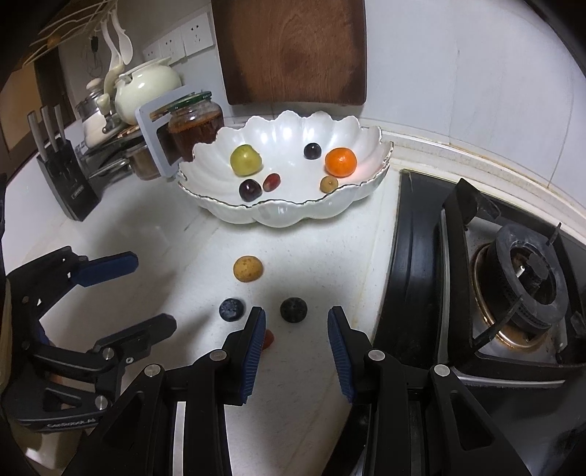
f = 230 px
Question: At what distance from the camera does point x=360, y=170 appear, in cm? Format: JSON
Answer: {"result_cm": 29.0}

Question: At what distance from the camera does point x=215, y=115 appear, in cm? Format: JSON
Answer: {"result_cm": 31.6}

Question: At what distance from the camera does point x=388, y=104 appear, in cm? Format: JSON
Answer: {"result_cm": 29.7}

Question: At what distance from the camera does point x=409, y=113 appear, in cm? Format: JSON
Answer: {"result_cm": 29.2}

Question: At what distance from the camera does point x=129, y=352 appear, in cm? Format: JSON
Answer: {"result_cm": 8.5}

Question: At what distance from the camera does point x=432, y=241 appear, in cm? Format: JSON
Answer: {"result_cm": 22.0}

